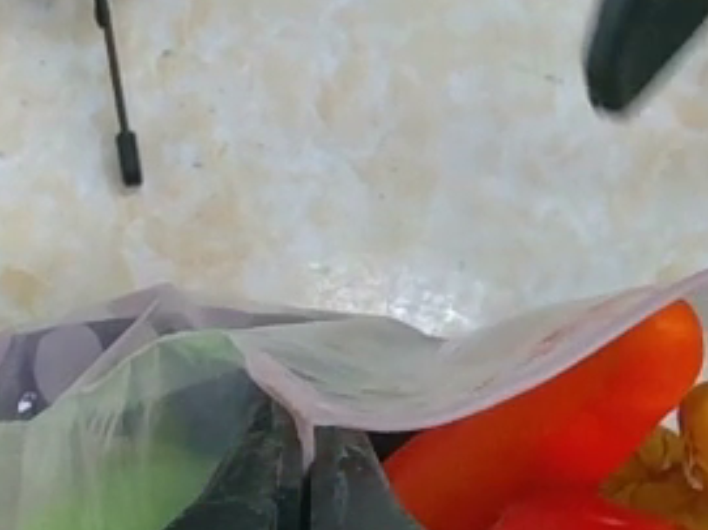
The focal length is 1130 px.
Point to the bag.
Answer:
(40, 426)

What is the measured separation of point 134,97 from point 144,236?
2.43 inches

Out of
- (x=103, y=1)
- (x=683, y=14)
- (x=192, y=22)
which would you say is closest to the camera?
(x=683, y=14)

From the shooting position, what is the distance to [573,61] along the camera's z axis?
19.33 inches

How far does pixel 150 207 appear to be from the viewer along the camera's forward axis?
1.508ft

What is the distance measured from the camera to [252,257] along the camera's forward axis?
17.97 inches

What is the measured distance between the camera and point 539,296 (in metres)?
0.460

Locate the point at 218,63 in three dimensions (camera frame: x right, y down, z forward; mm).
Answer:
(-58, -85, 480)

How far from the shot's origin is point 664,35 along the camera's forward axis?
5.32 inches

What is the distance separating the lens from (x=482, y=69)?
1.598 ft

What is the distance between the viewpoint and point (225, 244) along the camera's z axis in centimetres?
45.7

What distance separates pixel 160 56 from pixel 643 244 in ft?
0.710

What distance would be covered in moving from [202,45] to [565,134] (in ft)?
0.519

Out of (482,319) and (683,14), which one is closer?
(683,14)

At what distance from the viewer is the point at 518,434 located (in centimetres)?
16.7

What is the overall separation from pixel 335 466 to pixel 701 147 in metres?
0.399

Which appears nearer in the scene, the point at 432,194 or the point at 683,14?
the point at 683,14

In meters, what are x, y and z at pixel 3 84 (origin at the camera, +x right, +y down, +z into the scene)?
(-0.148, -0.076, 0.471)
